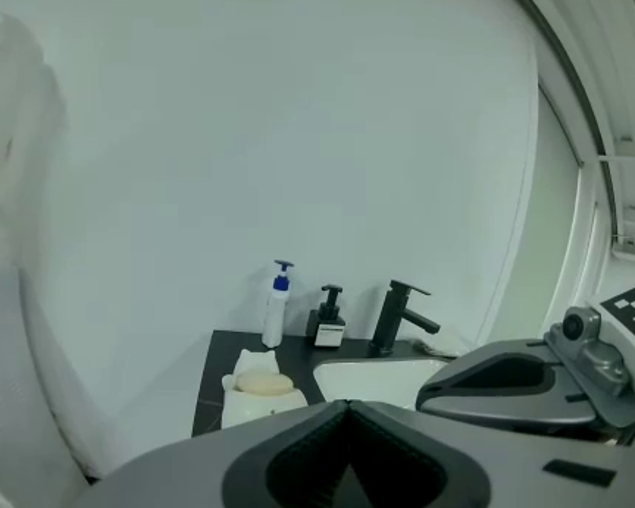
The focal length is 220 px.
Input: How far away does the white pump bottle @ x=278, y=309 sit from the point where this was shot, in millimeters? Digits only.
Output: 416
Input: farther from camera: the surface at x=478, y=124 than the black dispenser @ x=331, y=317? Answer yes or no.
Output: Yes.
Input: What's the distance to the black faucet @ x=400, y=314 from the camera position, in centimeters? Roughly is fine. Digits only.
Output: 49
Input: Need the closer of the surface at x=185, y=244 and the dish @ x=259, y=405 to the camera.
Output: dish @ x=259, y=405
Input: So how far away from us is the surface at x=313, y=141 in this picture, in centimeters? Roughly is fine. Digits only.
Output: 47
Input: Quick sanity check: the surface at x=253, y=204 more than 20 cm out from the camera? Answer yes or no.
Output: Yes.
